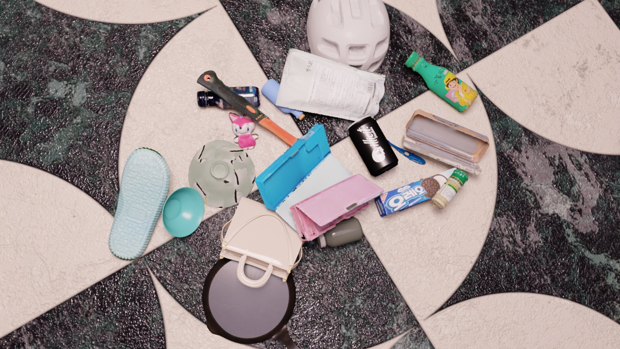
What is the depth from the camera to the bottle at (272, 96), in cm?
116.7
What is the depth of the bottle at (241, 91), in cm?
115.0
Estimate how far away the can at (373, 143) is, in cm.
114.9
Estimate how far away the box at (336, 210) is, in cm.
104.7
